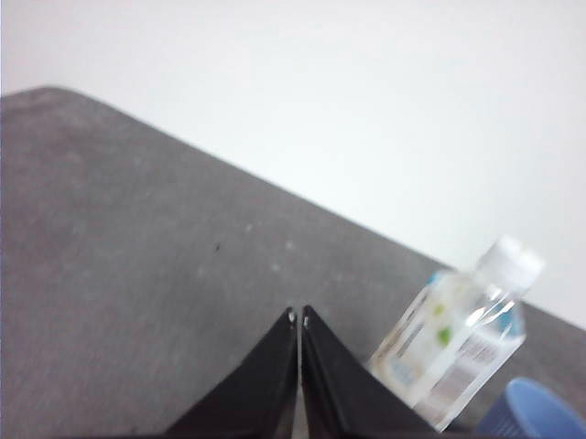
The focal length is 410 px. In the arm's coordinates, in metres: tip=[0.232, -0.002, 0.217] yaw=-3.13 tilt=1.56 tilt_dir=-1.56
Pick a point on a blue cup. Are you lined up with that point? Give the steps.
Blue cup: pixel (540, 413)
Where the gripper would land if it went straight down: below the image
Offset right in the image ≈ 0.260 m
Offset up in the image ≈ 0.155 m
Image right, in the arm's axes = (cos(yaw), sin(yaw)) = (cos(-3.13), sin(-3.13)) = (-1.000, -0.012)
Image up, in the arm's axes = (-sin(yaw), cos(yaw)) = (0.012, -1.000)
Move = offset right · image right + offset up · image up = 0.260 · (-1.000, -0.012) + 0.155 · (0.012, -1.000) = (-0.258, -0.158) m
New position = tip + move = (0.232, -0.002) + (-0.258, -0.158) = (-0.026, -0.160) m
Length of the move = √((-0.258)² + (-0.158)²) = 0.303 m
Lined up (within 0.02 m)? 0.303 ≥ 0.02, so no
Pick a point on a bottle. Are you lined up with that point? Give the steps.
Bottle: pixel (461, 328)
Where the gripper would land if it went straight down: below the image
Offset right in the image ≈ 0.113 m
Offset up in the image ≈ 0.097 m
Image right, in the arm's axes = (cos(yaw), sin(yaw)) = (cos(-3.13), sin(-3.13)) = (-1.000, -0.012)
Image up, in the arm's axes = (-sin(yaw), cos(yaw)) = (0.012, -1.000)
Move = offset right · image right + offset up · image up = 0.113 · (-1.000, -0.012) + 0.097 · (0.012, -1.000) = (-0.112, -0.098) m
New position = tip + move = (0.232, -0.002) + (-0.112, -0.098) = (0.120, -0.100) m
Length of the move = √((-0.112)² + (-0.098)²) = 0.149 m
Lined up (within 0.02 m)? 0.149 ≥ 0.02, so no
